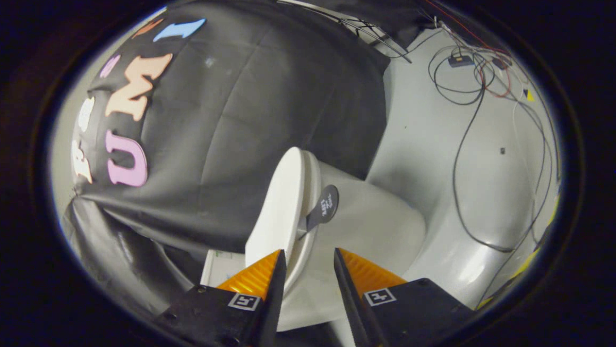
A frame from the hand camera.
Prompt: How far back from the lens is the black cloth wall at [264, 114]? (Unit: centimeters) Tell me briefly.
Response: It's about 52 cm away.

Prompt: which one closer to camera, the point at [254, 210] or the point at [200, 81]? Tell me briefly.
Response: That's the point at [200, 81].

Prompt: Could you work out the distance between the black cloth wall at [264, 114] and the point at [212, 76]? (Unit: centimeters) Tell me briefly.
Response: It's about 27 cm.

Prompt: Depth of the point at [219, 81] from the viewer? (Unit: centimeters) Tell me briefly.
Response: About 44 cm.

